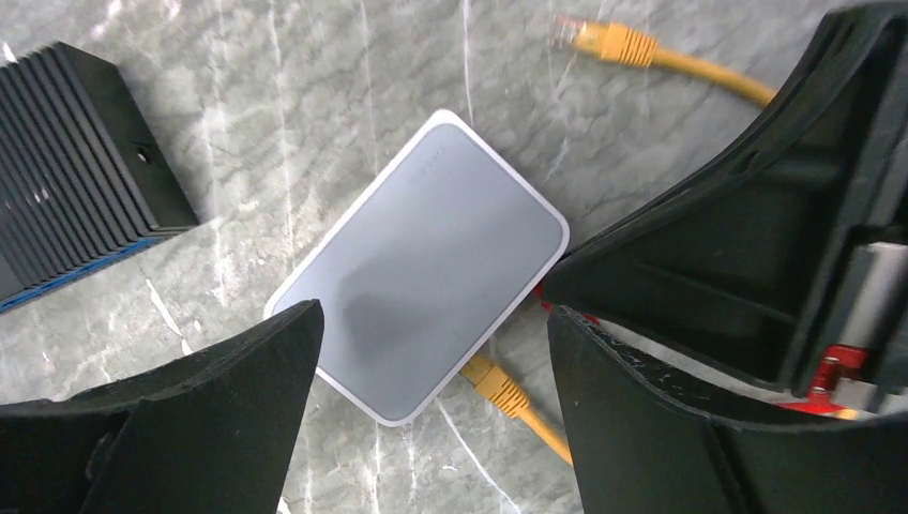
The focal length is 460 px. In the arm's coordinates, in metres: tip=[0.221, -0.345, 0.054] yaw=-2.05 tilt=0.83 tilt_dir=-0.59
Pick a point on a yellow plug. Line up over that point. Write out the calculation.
Yellow plug: at (496, 386)
Spot straight below the gripper: (429, 304)
Error right in the image ~ 0.027 m
Error up in the image ~ -0.034 m
Image right, in the arm's axes = (cos(yaw), sin(yaw)) = (cos(-2.05), sin(-2.05)) = (-0.461, -0.887)
Image up, in the arm's axes = (-sin(yaw), cos(yaw)) = (0.887, -0.461)
Move = error right * image right + error up * image up = 0.027 * (-0.461, -0.887) + (-0.034) * (0.887, -0.461) = (-0.043, -0.008) m
New position = tip + move = (0.221, -0.345) + (-0.043, -0.008) = (0.178, -0.353) m
Distance to move = sqrt((-0.043)**2 + (-0.008)**2) = 0.044 m
Already lined up (within 0.02 m)? 0.044 >= 0.02, so no
